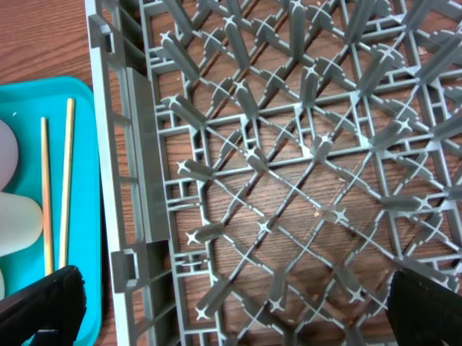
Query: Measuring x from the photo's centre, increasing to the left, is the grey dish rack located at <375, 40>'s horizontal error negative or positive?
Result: negative
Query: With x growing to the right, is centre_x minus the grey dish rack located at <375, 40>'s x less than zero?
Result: yes
